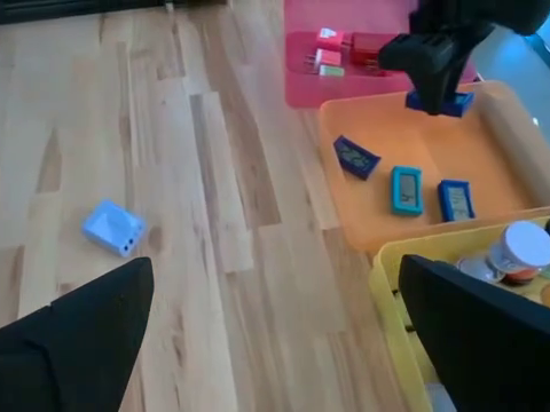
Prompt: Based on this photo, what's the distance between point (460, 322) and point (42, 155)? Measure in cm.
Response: Approximately 53.9 centimetres.

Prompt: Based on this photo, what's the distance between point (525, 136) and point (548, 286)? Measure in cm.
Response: Approximately 22.1 centimetres.

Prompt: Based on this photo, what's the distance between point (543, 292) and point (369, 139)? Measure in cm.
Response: Approximately 26.8 centimetres.

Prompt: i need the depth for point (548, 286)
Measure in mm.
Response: Depth: 351 millimetres.

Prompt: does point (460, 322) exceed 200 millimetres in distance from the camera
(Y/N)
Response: N

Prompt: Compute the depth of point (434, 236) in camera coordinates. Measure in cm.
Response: 39.1 centimetres or so.

